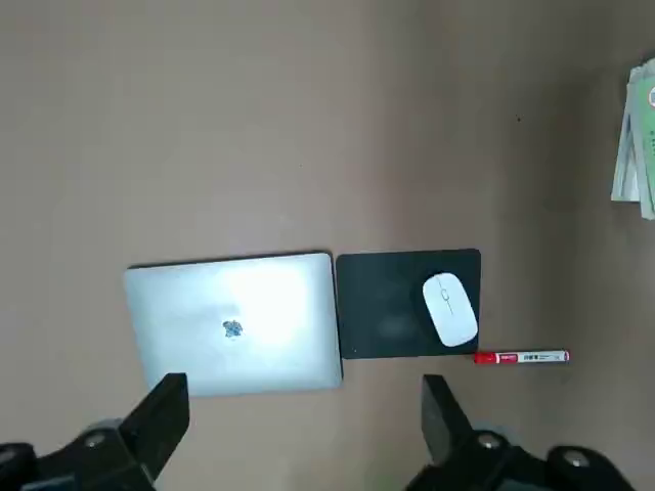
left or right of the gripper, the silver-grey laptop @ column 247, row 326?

Left.

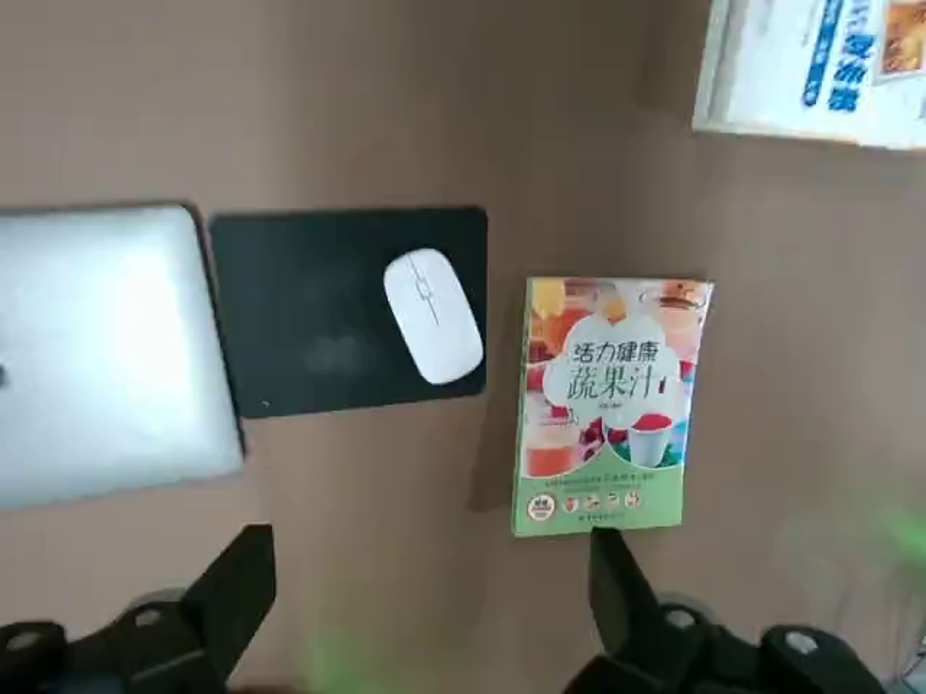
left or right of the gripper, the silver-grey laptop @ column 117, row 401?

Left.

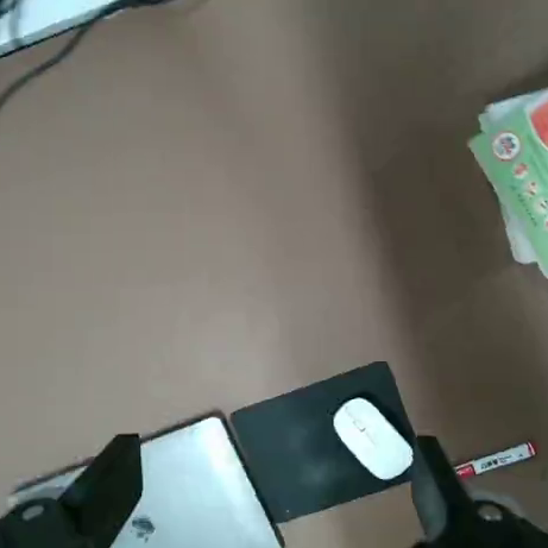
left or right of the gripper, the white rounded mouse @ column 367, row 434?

Right.

